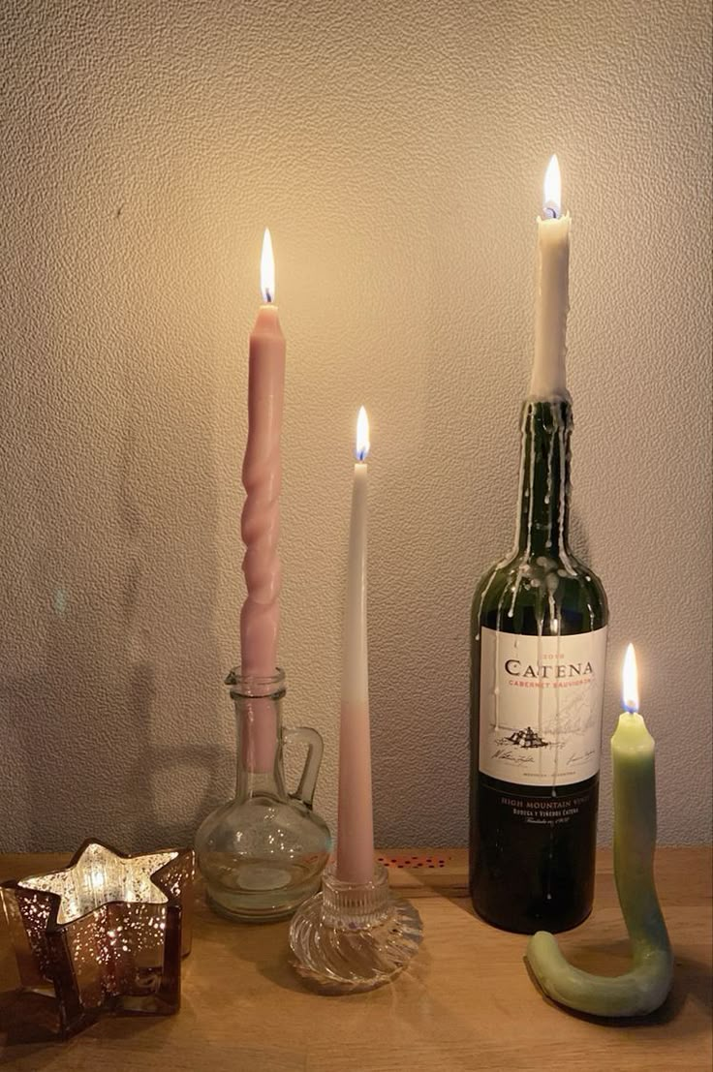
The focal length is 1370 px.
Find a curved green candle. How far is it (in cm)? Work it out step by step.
Location: (630, 892)
Edges: (604, 1014), (642, 719)
Apparent span = sqrt((642 - 604)**2 + (1014 - 719)**2) = 297 px
True span ~ 15.5 cm
Depth = focal length * true span / apparent span = 1370 * 15.5 / 297 = 71.5 cm
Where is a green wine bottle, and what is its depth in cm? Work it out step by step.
Location: (539, 704)
Edges: (530, 932), (547, 404)
Apparent span = sqrt((547 - 530)**2 + (932 - 404)**2) = 528 px
True span ~ 29.7 cm
Depth = focal length * true span / apparent span = 1370 * 29.7 / 528 = 77.1 cm
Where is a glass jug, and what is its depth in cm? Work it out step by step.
Location: (263, 814)
Edges: (260, 920), (279, 669)
Apparent span = sqrt((279 - 260)**2 + (920 - 669)**2) = 252 px
True span ~ 14.8 cm
Depth = focal length * true span / apparent span = 1370 * 14.8 / 252 = 80.5 cm
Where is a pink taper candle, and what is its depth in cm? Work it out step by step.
Location: (262, 513)
Edges: (258, 771), (266, 230)
Apparent span = sqrt((266 - 258)**2 + (771 - 230)**2) = 541 px
True span ~ 30.6 cm
Depth = focal length * true span / apparent span = 1370 * 30.6 / 541 = 77.5 cm
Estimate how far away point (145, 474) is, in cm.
86.3
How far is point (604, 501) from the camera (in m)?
0.883
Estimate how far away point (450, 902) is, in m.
0.817
